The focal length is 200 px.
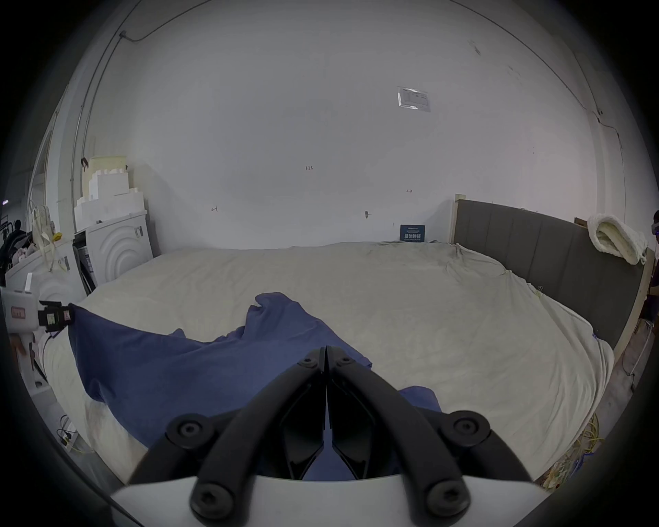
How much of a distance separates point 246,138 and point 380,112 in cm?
83.6

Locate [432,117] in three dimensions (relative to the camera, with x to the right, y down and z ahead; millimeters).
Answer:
(667, -957, 916)

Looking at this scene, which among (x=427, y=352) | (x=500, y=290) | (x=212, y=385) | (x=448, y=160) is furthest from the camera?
(x=448, y=160)

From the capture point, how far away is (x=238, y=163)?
1.028 metres

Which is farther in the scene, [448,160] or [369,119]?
[448,160]

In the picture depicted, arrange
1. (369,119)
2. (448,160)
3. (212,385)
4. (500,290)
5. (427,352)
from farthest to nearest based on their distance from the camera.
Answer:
(448,160)
(369,119)
(500,290)
(427,352)
(212,385)

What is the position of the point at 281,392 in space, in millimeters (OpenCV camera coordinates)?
(-18, 49, 62)

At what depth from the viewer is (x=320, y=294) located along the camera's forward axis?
59.8 centimetres

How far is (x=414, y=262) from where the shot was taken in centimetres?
81.0

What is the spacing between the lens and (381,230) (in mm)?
1184

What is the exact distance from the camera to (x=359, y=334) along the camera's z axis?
1.391 feet

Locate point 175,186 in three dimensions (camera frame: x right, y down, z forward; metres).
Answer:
(-1.112, -0.564, 1.048)

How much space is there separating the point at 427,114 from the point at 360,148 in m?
0.540

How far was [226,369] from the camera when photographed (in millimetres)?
310

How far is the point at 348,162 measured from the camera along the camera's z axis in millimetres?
1044

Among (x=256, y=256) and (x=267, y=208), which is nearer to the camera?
(x=256, y=256)

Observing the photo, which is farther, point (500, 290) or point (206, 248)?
point (206, 248)

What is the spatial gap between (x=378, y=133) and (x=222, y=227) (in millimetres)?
1159

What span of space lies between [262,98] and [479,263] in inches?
59.75

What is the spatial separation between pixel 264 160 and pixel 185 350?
108.0 centimetres

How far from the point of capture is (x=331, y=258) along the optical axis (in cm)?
90.7

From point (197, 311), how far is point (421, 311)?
0.646m

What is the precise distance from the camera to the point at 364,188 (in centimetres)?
109.7
